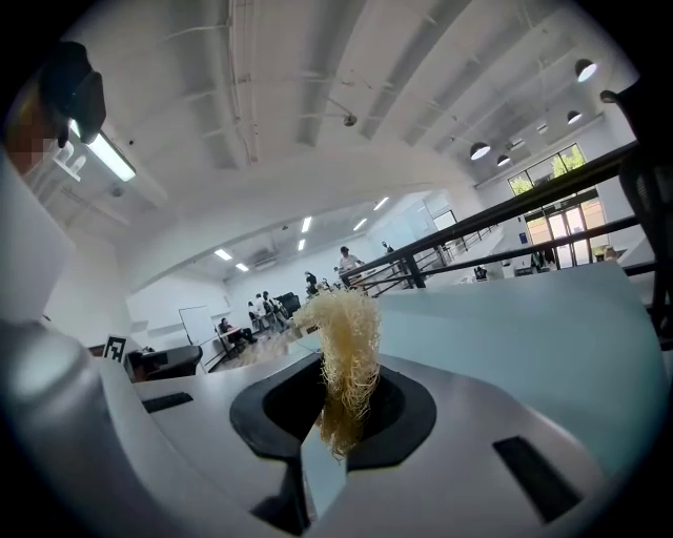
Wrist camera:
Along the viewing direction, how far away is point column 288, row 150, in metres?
2.388 m.

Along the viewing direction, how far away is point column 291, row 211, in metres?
2.360 m.

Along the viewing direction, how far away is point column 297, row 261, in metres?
5.722 m.

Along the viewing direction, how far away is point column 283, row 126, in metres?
1.898 m.

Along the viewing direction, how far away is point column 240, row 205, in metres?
2.094 m.

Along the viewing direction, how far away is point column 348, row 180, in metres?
2.739 m.

